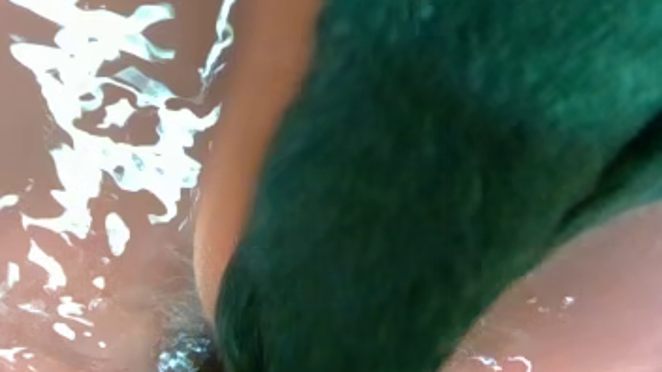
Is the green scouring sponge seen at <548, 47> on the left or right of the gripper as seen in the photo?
The green scouring sponge seen at <548, 47>? right.
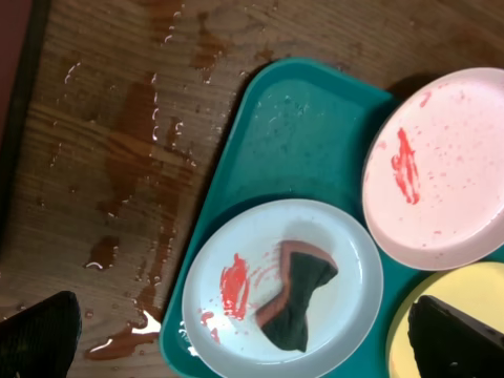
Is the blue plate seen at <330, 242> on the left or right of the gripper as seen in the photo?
The blue plate seen at <330, 242>? right.
